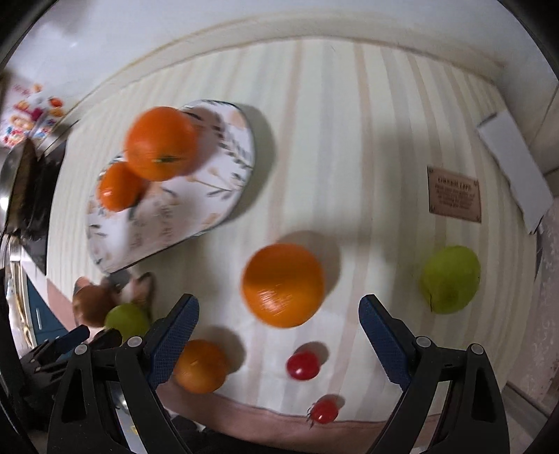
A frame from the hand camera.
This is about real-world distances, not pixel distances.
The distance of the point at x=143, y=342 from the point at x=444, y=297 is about 19 centimetres.
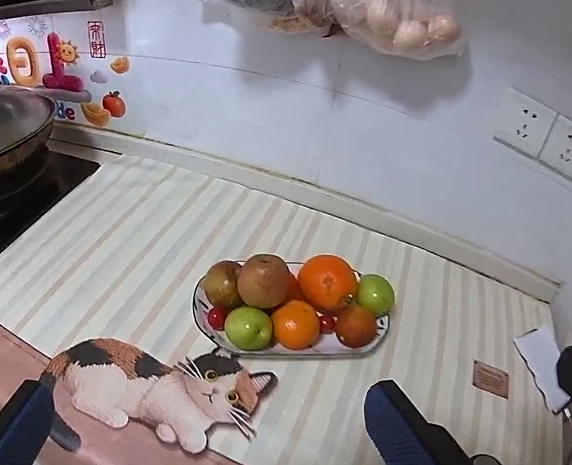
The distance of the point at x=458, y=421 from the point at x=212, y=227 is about 50 centimetres.
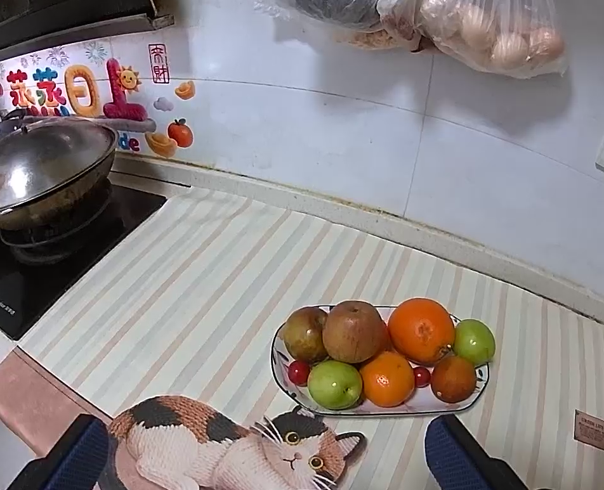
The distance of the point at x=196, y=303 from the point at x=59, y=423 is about 25 centimetres.
